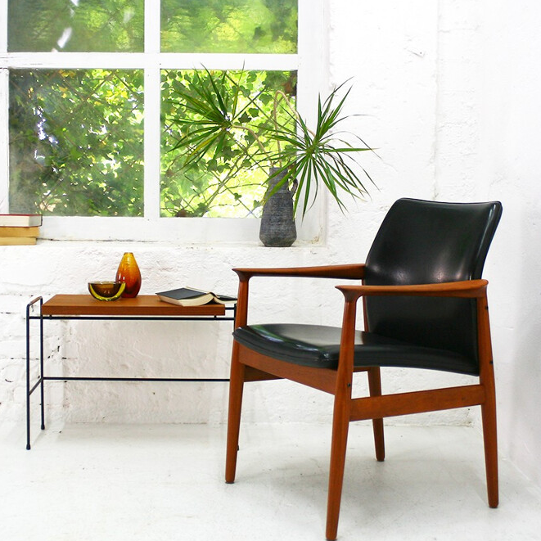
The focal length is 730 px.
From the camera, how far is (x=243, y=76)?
10.7ft

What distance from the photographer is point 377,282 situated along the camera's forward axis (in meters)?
2.56

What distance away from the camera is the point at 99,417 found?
3.08 meters

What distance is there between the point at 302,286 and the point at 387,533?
1.26 m

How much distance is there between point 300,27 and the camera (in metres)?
3.23

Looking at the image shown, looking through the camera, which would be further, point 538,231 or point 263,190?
point 263,190

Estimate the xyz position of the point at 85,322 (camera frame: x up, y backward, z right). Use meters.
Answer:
(-0.22, -3.09, -0.78)

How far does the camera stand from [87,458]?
2.61 meters

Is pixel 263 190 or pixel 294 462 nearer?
pixel 294 462

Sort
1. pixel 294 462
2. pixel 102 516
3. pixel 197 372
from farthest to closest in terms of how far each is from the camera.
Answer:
pixel 197 372, pixel 294 462, pixel 102 516

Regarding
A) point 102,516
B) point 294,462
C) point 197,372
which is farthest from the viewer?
point 197,372

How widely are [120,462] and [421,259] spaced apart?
1262mm

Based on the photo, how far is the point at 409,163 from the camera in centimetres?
308

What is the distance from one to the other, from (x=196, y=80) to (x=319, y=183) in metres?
0.72

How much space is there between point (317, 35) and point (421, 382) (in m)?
1.58

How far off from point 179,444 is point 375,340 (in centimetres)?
98

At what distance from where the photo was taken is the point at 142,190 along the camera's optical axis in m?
3.28

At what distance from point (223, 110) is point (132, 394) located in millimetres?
1241

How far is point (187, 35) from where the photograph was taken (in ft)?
10.6

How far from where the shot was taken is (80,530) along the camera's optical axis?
2004 mm

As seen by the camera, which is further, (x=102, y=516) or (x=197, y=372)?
(x=197, y=372)

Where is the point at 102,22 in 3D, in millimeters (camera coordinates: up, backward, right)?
(1097, -3222, -742)

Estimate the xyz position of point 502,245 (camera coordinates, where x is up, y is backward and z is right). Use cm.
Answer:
(9, -274, 86)
